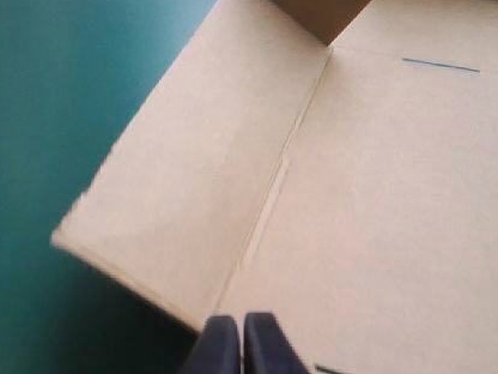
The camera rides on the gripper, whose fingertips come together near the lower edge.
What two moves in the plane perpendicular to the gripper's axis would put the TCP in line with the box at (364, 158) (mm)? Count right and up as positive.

81, -34

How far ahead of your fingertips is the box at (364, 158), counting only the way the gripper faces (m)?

0.254

